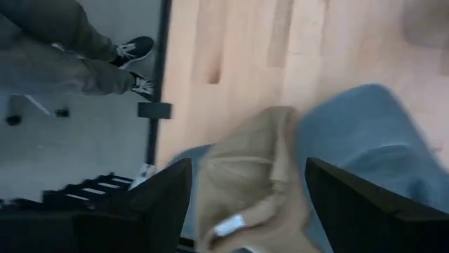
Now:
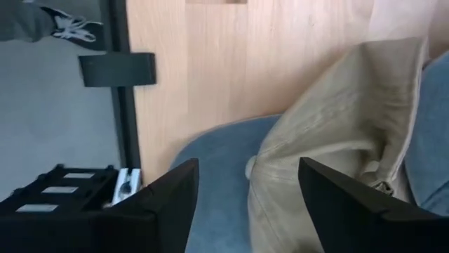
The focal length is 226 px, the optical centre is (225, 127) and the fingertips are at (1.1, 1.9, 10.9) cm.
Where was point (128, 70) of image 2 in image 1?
[158, 111]
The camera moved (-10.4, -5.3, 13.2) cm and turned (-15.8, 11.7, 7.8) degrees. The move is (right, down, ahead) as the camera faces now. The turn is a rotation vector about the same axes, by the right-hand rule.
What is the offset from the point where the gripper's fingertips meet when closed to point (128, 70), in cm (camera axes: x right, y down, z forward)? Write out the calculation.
Same point in image 1: (158, 111)
Lens distortion: small
Corrected for the turn = (158, 111) rotated by (15.8, -11.7, -7.8) degrees = (91, 55)
Parallax in x = 91 - 128 = -37 px
Pixels from centre = 91 - 225 = -134 px
Depth = (focal length · move right - pixels from centre · move ahead) / parallax = (226 · (-10.4) - (-134) · 13.2) / (-37) = (-2350.4 - (-1768.8)) / (-37) = -581.6 / (-37) = 15.7 cm
Right of the camera = (x - centre x) · depth / focal length = (128 - 225) · 15.7 / 226 = -6.7 cm
Down from the camera = (y - centre y) · depth / focal length = (70 - 127) · 15.7 / 226 = -4.0 cm
Offset = (right, down, depth) - fingertips = (-6.7, -4.0, 15.7) - (1.1, 1.9, 10.9) = (-7.8, -5.9, 4.8) cm
Would the fingertips close on that exact spot? no
